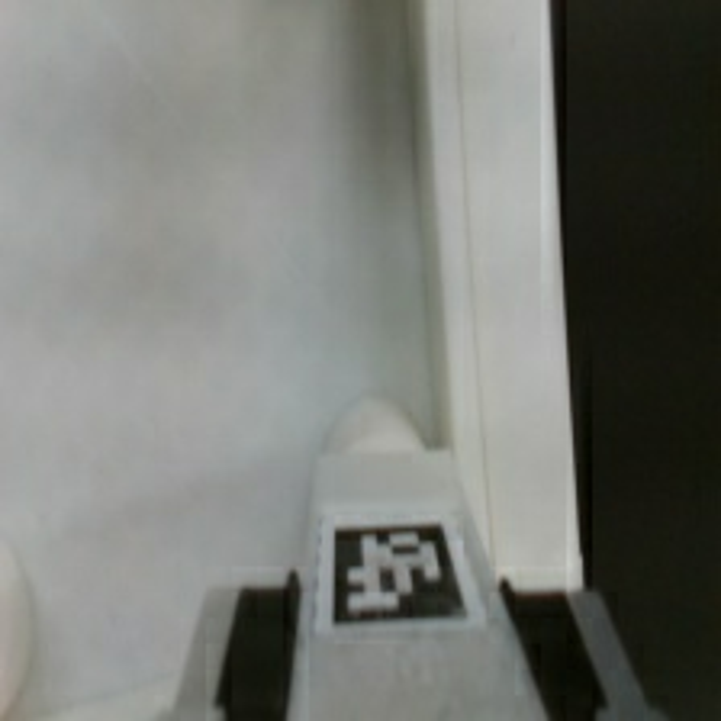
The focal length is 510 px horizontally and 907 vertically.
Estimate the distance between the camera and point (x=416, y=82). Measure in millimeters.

122 millimetres

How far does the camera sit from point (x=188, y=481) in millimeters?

141 millimetres

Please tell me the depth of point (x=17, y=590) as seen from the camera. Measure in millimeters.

138 millimetres

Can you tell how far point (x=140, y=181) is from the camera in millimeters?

134 millimetres

